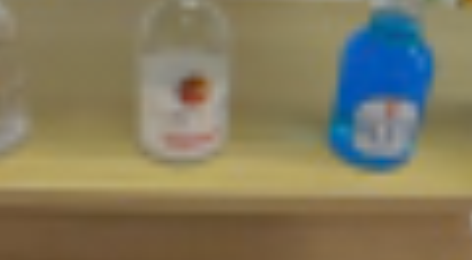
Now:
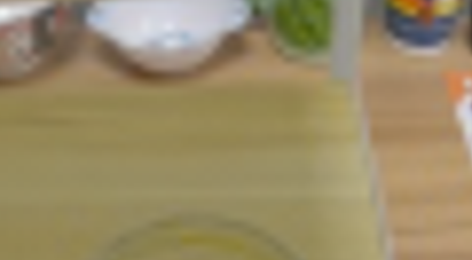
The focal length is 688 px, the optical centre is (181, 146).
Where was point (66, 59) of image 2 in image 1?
hidden
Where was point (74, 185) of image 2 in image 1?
hidden
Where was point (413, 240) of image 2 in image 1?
out of view
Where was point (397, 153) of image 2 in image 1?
out of view
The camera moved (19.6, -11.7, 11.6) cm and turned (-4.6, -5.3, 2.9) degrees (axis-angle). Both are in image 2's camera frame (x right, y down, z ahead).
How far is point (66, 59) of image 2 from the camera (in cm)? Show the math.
Same point in image 1: hidden, so can't triangulate
Depth ~ 60.2 cm
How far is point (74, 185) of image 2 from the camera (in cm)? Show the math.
Same point in image 1: hidden, so can't triangulate
Depth ~ 25.9 cm
